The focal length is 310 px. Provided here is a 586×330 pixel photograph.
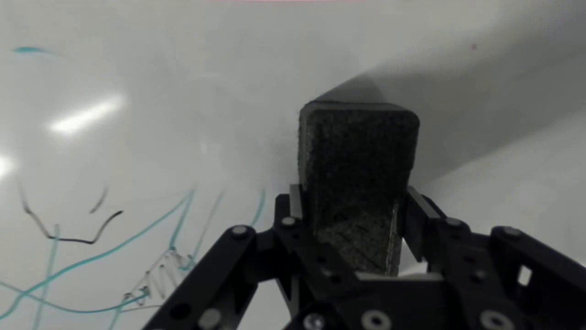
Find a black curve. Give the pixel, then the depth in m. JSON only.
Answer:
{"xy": [70, 240], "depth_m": 0.163}

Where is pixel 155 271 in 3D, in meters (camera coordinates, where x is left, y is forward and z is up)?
(0.075, 0.178, -0.061)

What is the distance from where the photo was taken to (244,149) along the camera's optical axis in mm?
163

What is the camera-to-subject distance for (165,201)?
0.165 meters

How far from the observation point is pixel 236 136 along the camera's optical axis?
0.160m

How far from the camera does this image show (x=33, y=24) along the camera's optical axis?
4.98 inches

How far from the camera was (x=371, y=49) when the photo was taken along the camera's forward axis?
151mm

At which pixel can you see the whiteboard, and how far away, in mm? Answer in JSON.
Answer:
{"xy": [238, 82], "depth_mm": 151}

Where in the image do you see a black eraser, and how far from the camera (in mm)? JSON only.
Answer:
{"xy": [359, 151], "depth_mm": 136}

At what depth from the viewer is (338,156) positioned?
0.136 metres

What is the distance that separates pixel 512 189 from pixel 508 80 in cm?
6.3

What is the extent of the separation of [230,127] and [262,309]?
116 millimetres

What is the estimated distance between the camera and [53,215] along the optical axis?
0.515 ft

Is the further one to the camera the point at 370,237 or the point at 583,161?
the point at 583,161

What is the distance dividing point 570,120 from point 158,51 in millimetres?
214

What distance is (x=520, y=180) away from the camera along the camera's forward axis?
0.592 ft

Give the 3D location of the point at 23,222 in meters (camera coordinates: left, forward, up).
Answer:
(0.131, 0.155, -0.028)

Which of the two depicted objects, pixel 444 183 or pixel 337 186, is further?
pixel 444 183

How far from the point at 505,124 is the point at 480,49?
44 mm
